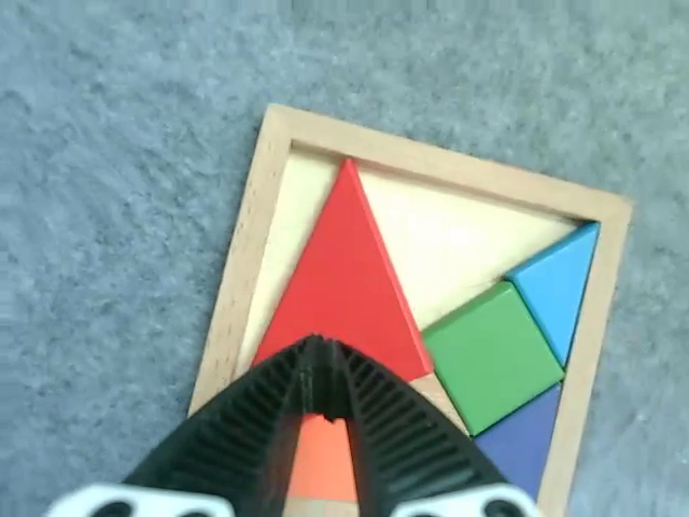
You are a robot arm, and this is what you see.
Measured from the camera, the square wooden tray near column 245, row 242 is 15.0 centimeters away.
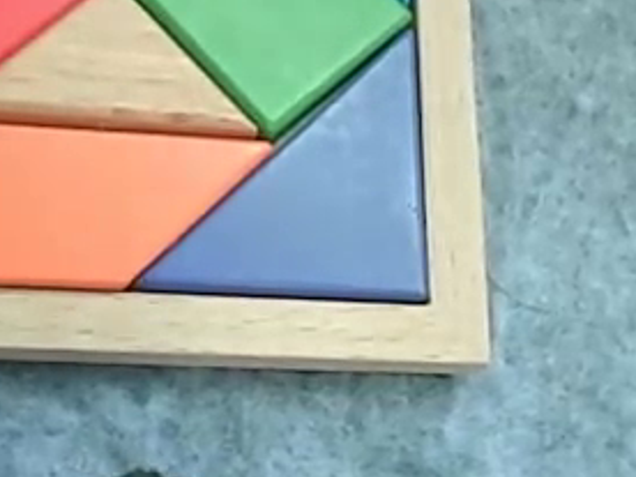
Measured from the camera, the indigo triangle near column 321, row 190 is 17.4 centimeters away.
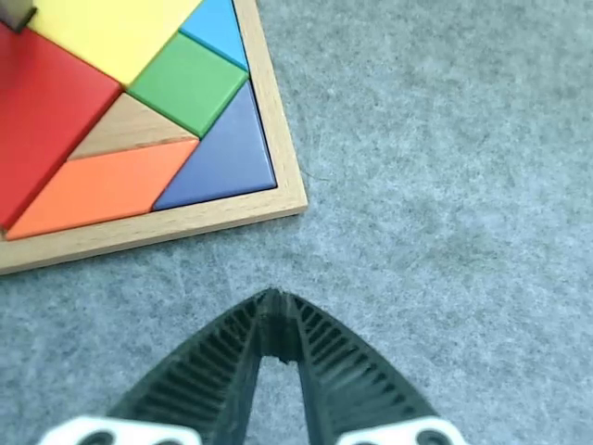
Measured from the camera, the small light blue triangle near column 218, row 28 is 18.1 centimeters away.
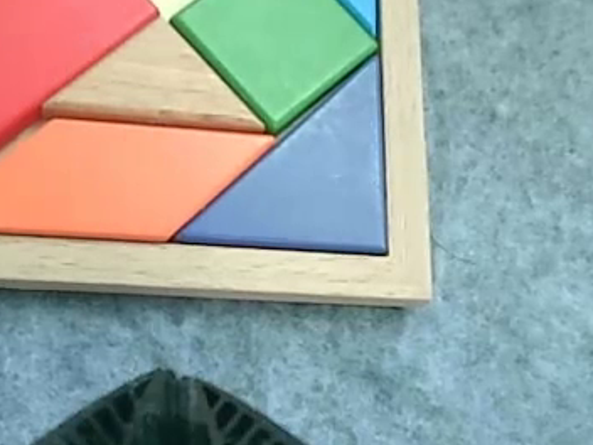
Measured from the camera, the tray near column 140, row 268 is 15.9 centimeters away.
